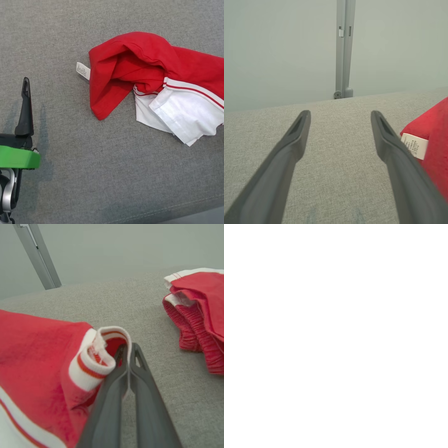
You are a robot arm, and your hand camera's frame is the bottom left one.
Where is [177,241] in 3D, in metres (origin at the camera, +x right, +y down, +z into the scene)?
(0.250, -0.362, 0.566)

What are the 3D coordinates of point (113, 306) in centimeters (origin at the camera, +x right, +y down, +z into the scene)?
(0.3, -4.7, 24.9)

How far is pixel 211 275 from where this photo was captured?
172 millimetres

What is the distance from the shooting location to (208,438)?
11.0 cm

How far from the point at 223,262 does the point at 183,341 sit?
2.310 ft

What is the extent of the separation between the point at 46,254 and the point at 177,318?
58.4 cm

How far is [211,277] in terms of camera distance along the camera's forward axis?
0.169 metres

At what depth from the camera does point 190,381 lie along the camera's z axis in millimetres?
141

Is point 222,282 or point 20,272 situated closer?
point 222,282

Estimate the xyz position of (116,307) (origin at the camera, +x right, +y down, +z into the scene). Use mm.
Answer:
(7, -45, 247)

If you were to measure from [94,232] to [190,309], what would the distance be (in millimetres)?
532

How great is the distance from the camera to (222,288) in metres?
0.153

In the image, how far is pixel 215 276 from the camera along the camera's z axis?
175 millimetres

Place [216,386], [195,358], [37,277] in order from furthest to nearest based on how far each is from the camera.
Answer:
[37,277] → [195,358] → [216,386]

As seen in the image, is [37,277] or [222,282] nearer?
[222,282]

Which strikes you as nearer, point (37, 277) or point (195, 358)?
point (195, 358)

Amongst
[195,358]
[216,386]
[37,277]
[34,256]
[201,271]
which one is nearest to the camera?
[216,386]

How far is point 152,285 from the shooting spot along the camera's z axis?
29.2 cm

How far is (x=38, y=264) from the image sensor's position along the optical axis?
59.0 centimetres

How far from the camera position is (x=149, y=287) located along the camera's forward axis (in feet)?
0.941

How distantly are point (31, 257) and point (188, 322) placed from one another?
0.620m

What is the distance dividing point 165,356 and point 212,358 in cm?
4.9

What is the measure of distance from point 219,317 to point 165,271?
0.263m
